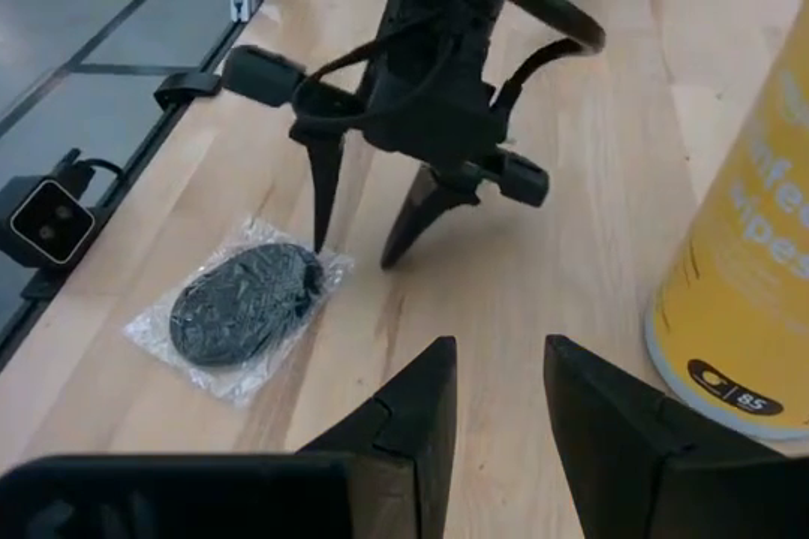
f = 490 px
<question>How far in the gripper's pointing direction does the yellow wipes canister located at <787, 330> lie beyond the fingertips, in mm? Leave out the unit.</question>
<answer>60</answer>
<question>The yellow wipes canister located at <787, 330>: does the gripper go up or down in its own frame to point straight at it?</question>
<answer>down</answer>
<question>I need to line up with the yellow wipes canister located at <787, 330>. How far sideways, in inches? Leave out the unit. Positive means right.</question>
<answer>4.3</answer>
